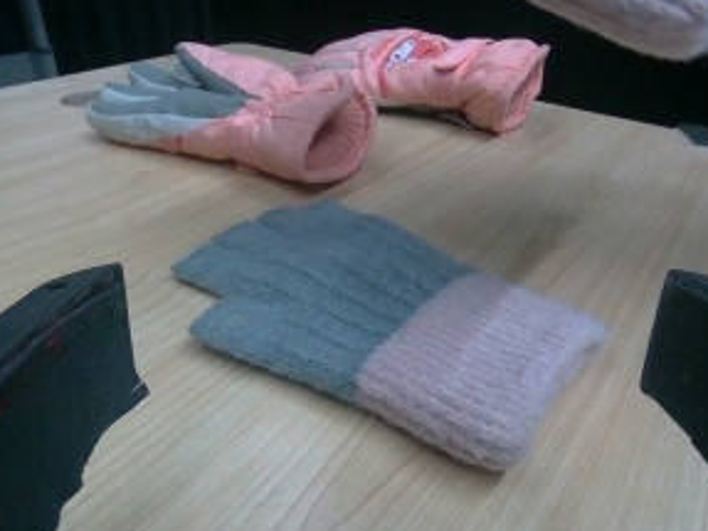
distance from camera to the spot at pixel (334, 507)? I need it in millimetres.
142 mm
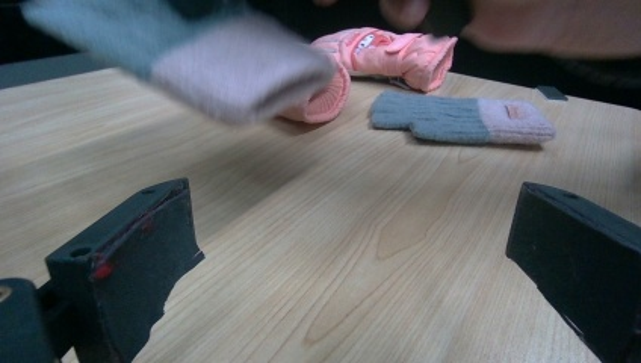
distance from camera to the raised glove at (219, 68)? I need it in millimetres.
145 mm
